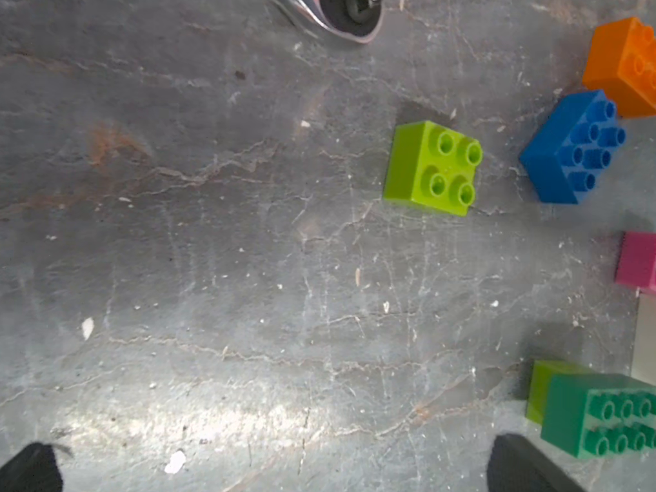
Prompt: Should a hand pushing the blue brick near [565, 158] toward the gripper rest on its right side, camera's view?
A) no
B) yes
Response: B) yes

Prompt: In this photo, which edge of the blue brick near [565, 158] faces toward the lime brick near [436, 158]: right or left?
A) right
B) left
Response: B) left

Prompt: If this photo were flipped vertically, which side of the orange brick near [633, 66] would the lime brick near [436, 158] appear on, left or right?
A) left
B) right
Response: A) left

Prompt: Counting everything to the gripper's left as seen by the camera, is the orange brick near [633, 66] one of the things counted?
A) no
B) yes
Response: A) no

